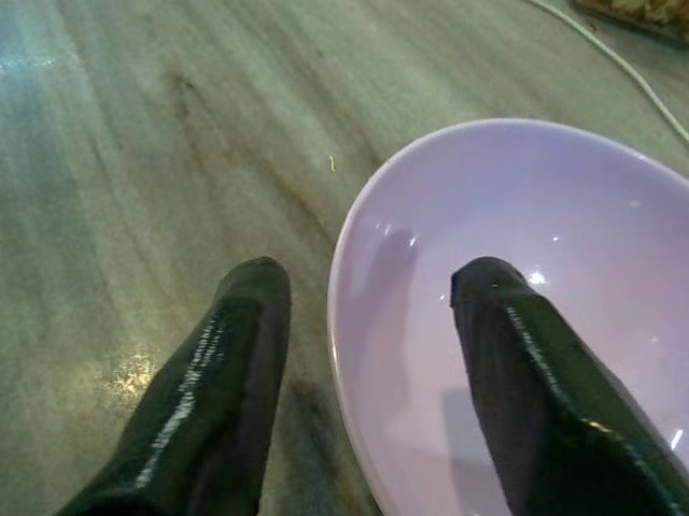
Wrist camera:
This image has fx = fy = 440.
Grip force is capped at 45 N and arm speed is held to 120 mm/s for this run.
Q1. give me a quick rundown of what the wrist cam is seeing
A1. Two dark gripper fingers reach in from the bottom, one over a pale purple bowl and the other just outside its rim. The bowl sits on a grey-brown streaked surface. A thin white cord and part of a container with something pale and yellowish in it show at the top right.

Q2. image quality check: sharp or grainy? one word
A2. Grainy

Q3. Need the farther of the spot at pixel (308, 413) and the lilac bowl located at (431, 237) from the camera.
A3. The lilac bowl located at (431, 237).

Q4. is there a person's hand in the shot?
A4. No, none visible.

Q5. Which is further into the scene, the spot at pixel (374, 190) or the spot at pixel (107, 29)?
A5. The spot at pixel (107, 29).

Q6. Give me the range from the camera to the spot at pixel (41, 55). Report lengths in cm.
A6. 18.7 centimeters.

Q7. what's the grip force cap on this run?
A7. The grip force cap is 45 N.

